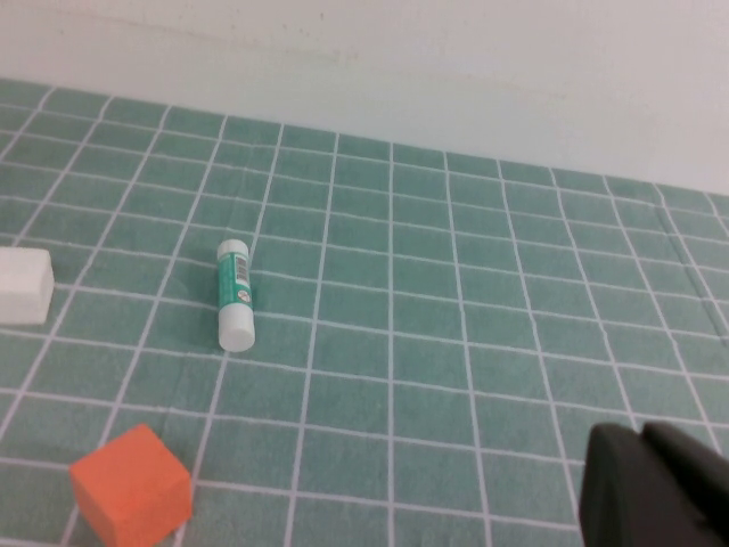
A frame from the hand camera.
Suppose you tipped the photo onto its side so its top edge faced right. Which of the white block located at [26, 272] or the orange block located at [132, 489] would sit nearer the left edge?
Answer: the orange block
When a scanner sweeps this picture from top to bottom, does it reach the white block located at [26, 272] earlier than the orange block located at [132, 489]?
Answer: yes
